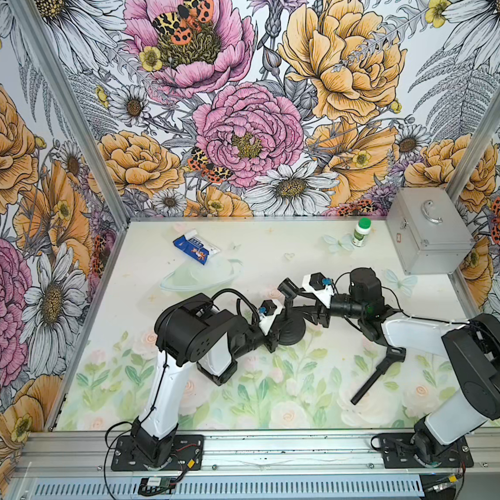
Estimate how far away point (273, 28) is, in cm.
80.1
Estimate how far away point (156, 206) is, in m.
1.24
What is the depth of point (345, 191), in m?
1.18
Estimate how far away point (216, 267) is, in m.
1.10
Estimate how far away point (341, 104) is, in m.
0.94
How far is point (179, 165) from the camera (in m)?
1.10
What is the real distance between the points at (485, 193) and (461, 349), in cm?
73.2
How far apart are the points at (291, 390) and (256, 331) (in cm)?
17.4
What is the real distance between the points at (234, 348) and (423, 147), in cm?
84.7
